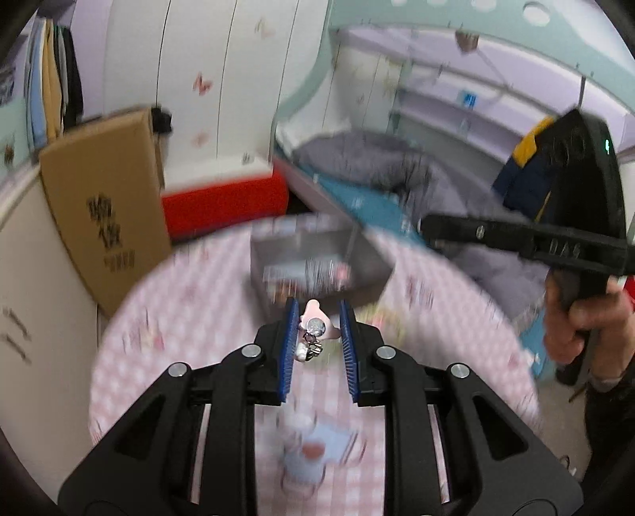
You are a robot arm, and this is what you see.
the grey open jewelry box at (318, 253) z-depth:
333 millimetres
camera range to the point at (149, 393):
51 millimetres
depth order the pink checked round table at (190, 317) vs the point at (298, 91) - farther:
the point at (298, 91)
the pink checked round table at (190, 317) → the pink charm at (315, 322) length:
192 millimetres
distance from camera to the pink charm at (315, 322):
121 millimetres
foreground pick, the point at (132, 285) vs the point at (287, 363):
the point at (287, 363)
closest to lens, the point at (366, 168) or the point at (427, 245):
the point at (427, 245)
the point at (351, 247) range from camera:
343 millimetres
